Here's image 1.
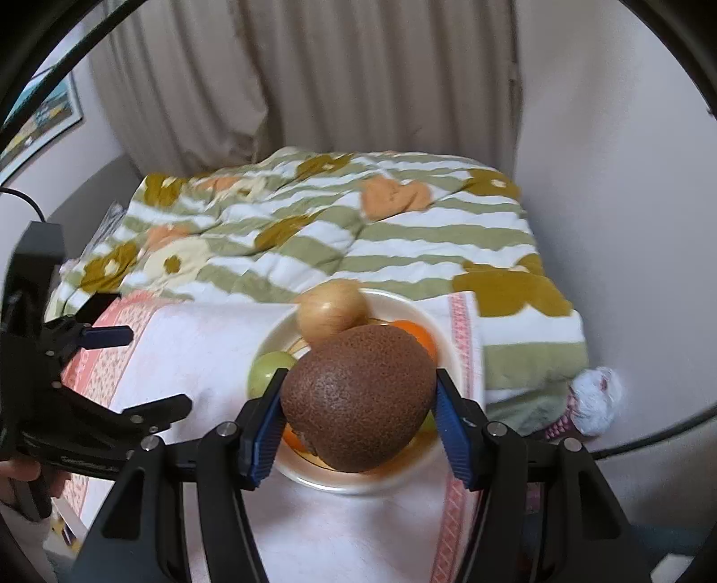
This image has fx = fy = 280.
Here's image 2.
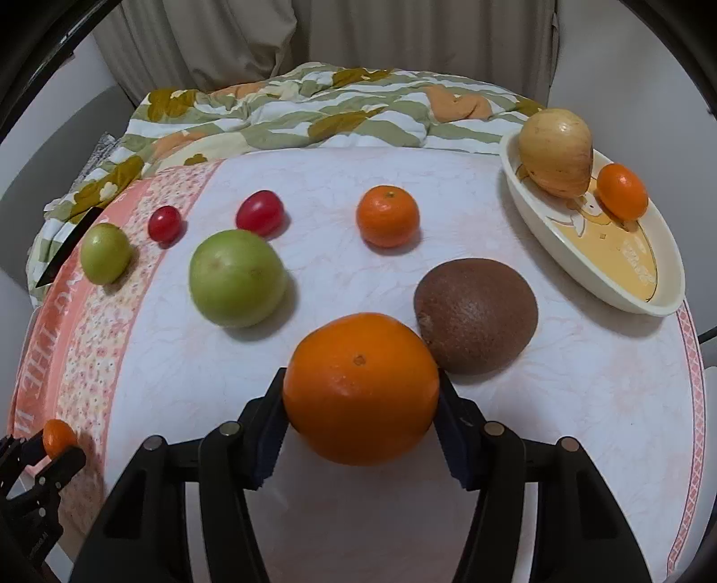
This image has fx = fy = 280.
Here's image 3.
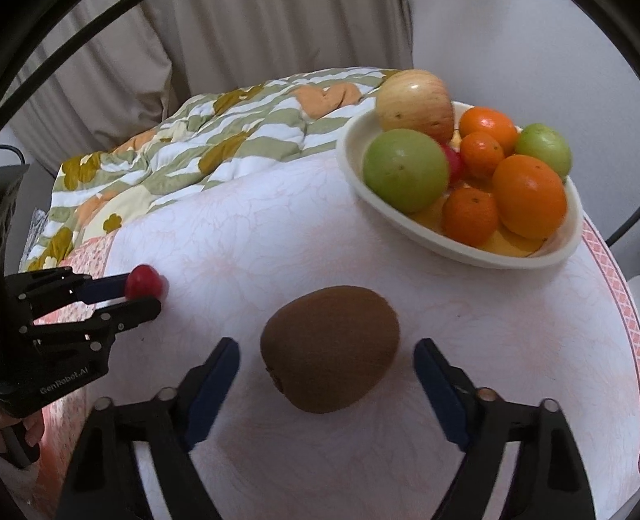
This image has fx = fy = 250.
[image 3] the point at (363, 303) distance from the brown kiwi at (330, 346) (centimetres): 2.4
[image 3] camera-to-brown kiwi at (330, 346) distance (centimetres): 9.2
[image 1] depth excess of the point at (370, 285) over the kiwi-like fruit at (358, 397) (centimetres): 45.0
